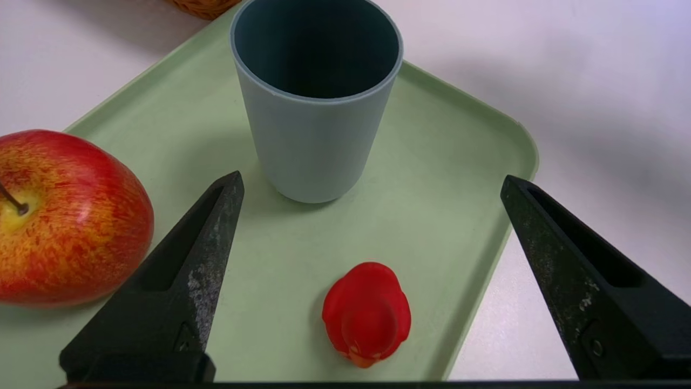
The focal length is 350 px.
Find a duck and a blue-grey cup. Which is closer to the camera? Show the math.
Duck: at (367, 314), depth ≈ 15.5 cm
Blue-grey cup: at (313, 108), depth ≈ 13.1 cm
Depths: 13.1 < 15.5
Closer: blue-grey cup
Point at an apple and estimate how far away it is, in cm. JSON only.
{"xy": [64, 216], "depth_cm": 13.8}
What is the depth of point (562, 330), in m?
0.088
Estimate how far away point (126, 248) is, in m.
0.160
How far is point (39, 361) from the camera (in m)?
0.171
